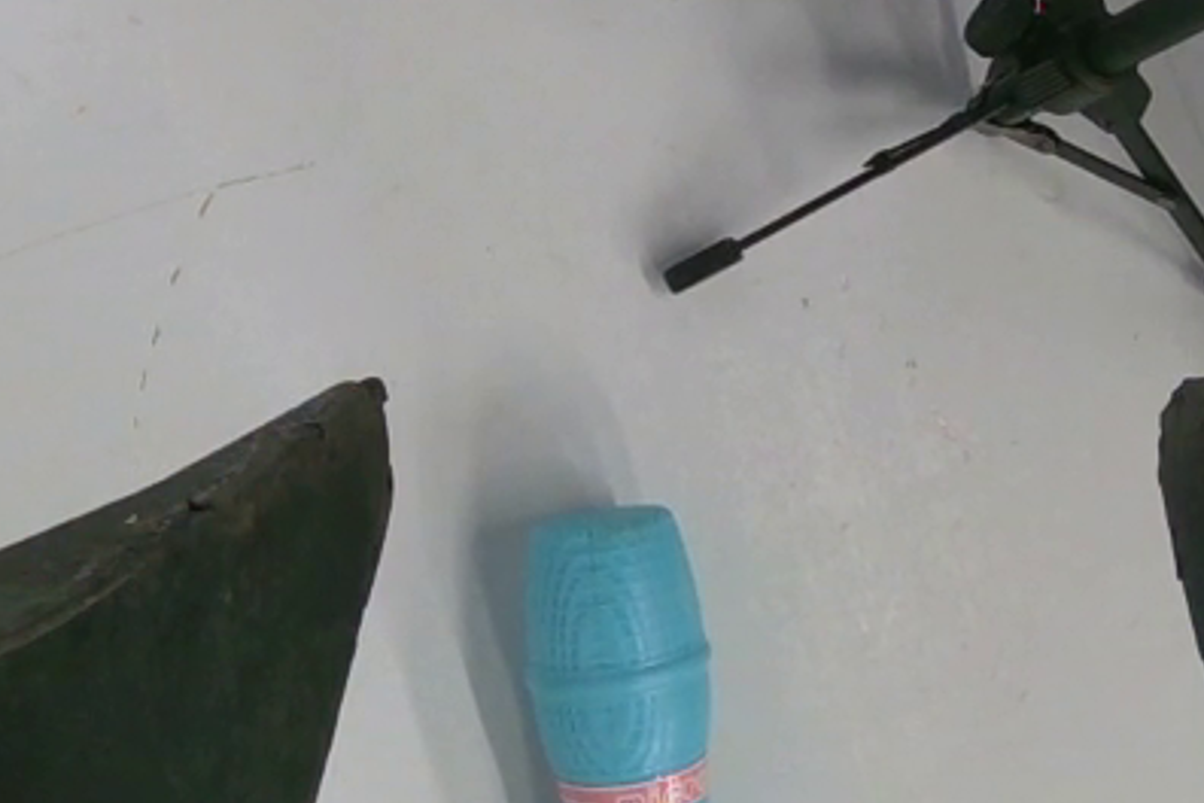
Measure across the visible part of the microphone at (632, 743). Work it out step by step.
Actual size: about 3.8 cm
Opposite edges: (547, 749), (707, 739)
Size in pixels = sqrt((707 - 547)^2 + (749 - 739)^2) = 160 px
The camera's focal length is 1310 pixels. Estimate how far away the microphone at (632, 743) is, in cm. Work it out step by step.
Depth = focal length * actual size / size in pixels = 1310 * 3.8 / 160 = 31.1 cm
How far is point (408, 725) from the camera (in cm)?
32.7
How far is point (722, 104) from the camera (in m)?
0.382
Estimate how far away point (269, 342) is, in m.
0.330
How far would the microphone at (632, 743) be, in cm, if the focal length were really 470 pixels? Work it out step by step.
Depth = focal length * actual size / size in pixels = 470 * 3.8 / 160 = 11.2 cm
